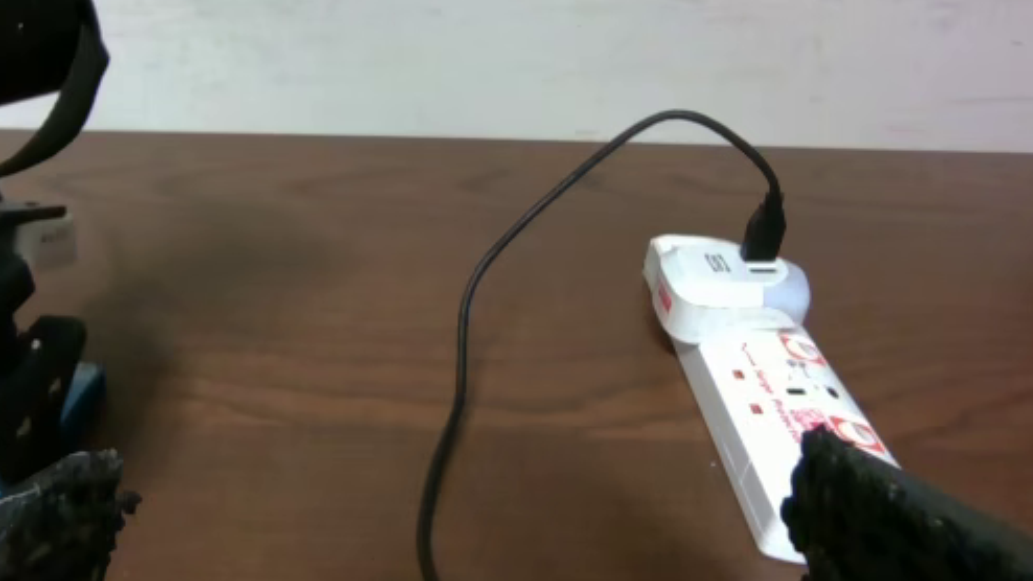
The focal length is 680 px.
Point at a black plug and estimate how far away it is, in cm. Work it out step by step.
Location: (764, 233)
Opposite edges: (757, 262), (774, 193)
Apparent size = sqrt((774 - 757)^2 + (262 - 193)^2) = 71 px
Physical size ≈ 3.4 cm
Distance = focal length * physical size / apparent size = 680 * 3.4 / 71 = 32.6 cm
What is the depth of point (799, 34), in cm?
53.7
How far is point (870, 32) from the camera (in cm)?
53.4
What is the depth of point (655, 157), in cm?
57.0
